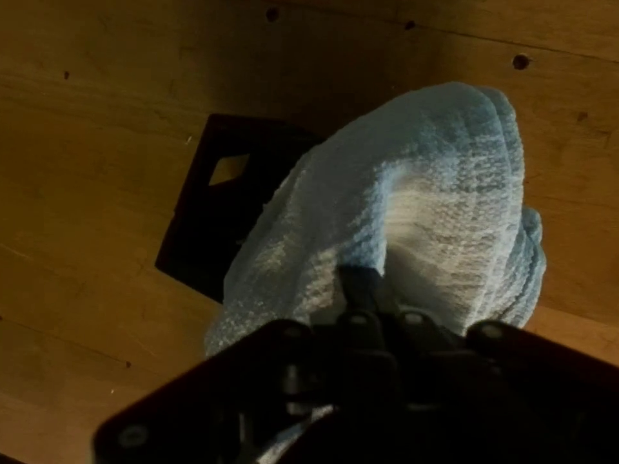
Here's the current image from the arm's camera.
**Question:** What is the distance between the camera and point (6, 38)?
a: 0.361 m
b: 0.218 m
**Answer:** a

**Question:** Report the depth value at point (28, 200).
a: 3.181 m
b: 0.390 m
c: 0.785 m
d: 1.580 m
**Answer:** b

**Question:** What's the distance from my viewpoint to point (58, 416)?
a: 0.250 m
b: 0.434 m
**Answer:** b

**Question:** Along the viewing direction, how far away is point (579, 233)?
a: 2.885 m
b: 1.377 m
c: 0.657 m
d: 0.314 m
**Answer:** d

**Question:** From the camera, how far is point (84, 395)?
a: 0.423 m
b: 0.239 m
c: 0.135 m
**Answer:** a

